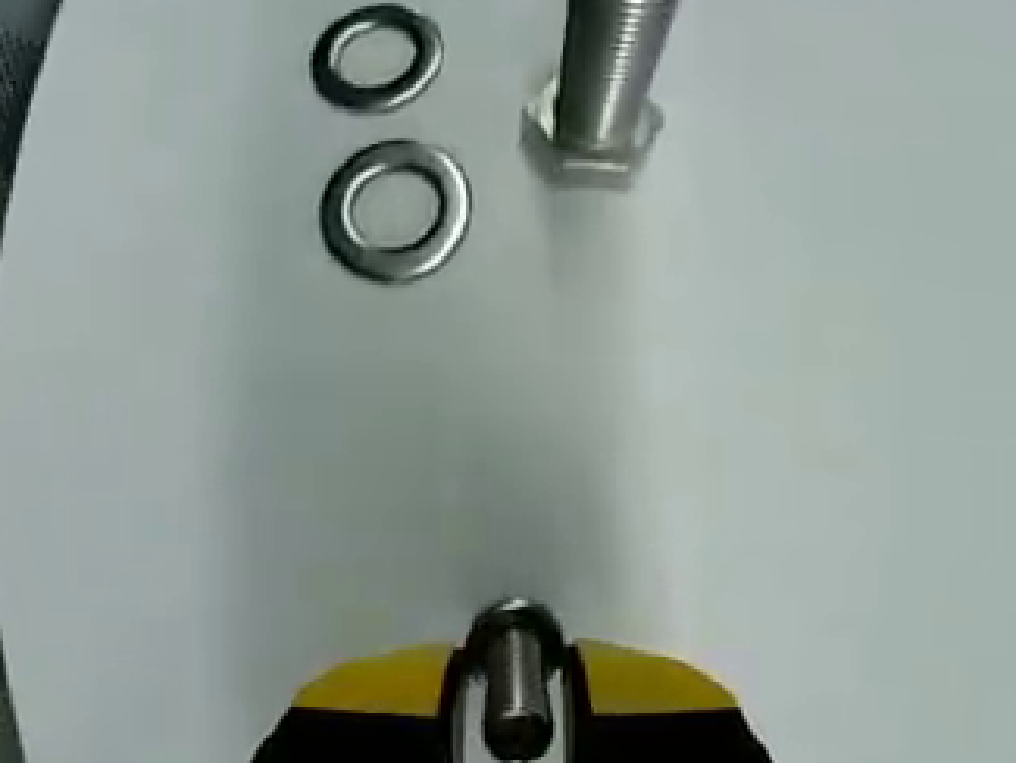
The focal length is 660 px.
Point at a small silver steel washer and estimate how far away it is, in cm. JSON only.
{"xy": [389, 264], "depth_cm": 15.4}
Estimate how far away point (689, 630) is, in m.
0.139
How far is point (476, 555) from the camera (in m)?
0.143
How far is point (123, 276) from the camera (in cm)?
15.8
